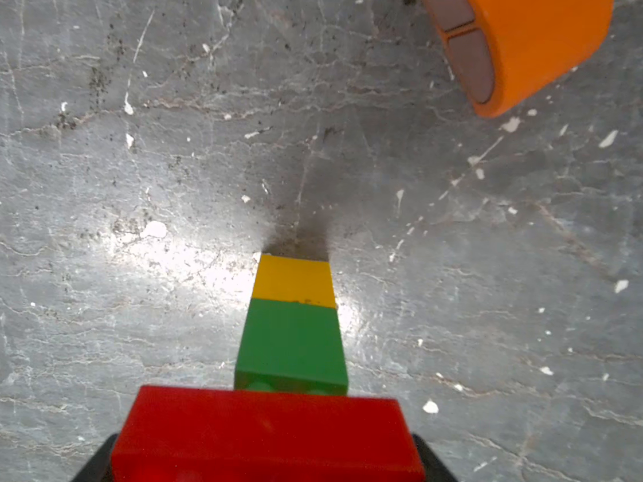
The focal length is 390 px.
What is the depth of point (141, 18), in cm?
15.1
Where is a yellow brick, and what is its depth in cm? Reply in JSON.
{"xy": [294, 281], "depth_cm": 15.1}
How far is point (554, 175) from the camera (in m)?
0.156
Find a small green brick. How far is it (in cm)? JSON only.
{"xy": [290, 352], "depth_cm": 11.3}
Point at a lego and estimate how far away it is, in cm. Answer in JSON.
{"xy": [259, 481], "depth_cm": 7.8}
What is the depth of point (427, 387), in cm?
19.3
